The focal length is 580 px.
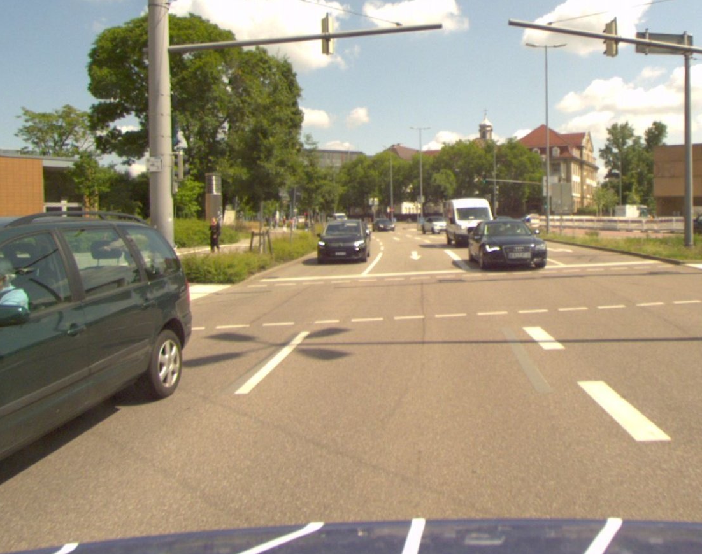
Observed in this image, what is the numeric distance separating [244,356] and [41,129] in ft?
268

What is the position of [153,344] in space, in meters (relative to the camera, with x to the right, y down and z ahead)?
(-1.69, 0.58, 5.45)

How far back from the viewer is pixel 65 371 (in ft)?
13.8

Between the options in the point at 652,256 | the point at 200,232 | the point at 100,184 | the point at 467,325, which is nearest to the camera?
the point at 467,325

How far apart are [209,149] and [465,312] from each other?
4773 centimetres

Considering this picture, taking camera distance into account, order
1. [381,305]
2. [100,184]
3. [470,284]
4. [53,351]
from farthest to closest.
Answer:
[100,184] → [470,284] → [381,305] → [53,351]

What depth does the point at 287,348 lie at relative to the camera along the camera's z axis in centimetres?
840

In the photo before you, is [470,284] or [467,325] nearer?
[467,325]

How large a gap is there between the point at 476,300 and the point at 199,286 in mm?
7817

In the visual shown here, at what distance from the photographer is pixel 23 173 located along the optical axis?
113ft

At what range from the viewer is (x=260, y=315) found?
11402 millimetres

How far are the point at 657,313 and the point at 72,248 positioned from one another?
28.3 feet

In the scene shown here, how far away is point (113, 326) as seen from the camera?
16.0ft

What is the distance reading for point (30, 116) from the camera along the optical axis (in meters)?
77.9

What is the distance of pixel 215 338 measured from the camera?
30.9 feet

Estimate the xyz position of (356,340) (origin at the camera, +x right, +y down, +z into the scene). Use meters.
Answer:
(0.14, 0.90, 8.57)

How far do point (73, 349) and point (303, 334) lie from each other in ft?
16.8

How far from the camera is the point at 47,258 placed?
4379mm

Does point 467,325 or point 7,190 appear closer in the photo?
point 467,325

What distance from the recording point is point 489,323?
30.5 ft

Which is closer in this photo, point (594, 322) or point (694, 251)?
point (594, 322)

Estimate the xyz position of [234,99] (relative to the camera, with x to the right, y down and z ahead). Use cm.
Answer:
(-909, -1461, 4765)

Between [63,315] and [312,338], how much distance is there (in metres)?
4.82
